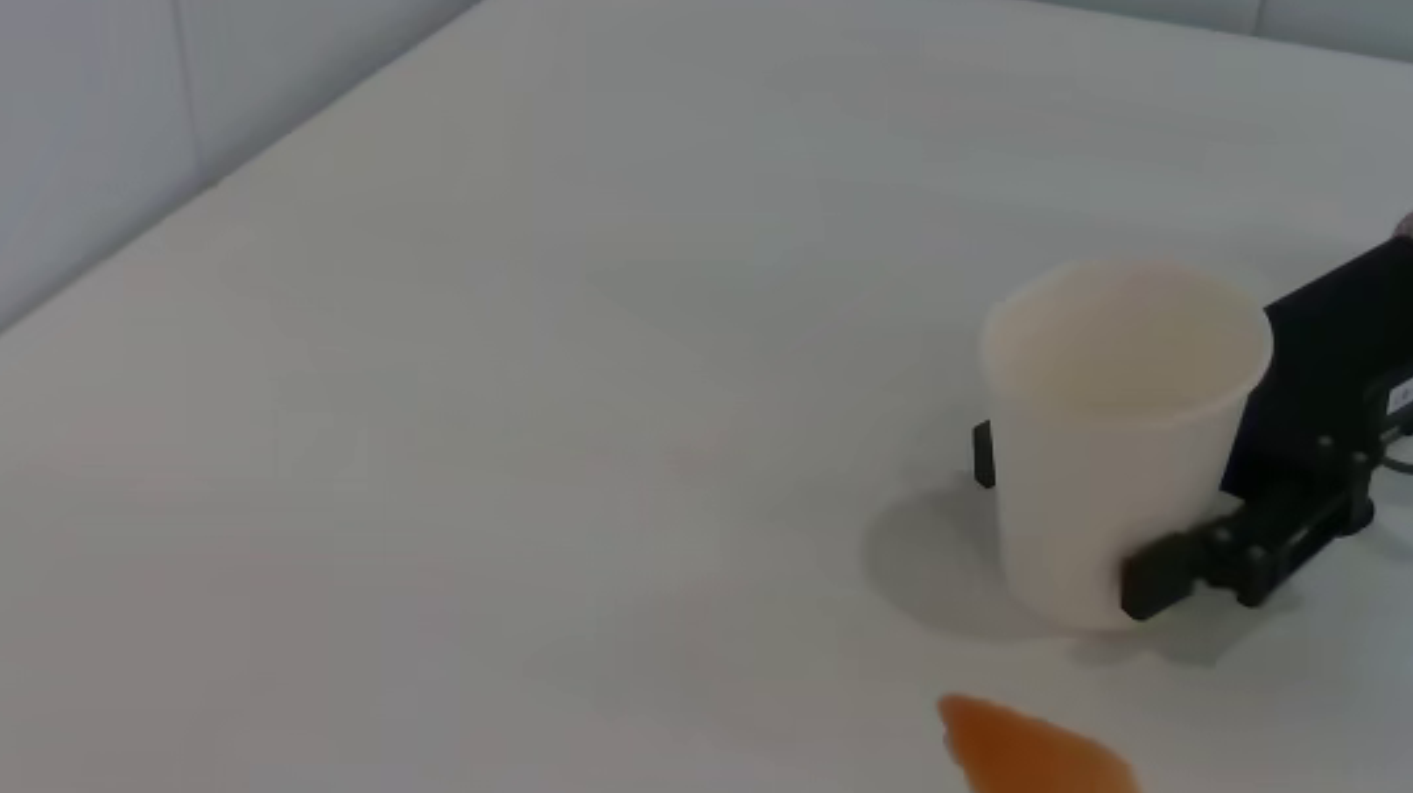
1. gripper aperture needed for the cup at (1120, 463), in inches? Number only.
2.4
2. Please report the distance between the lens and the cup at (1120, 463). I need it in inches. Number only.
15.1
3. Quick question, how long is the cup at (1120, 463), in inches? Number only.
3.8
